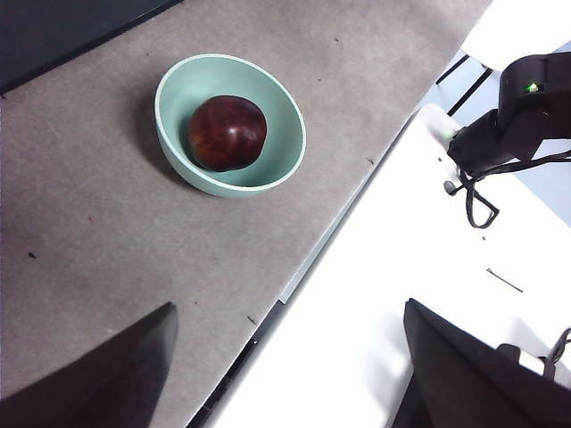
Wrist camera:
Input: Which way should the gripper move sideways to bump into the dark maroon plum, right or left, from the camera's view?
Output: left
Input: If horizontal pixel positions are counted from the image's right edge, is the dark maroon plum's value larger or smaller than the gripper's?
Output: larger
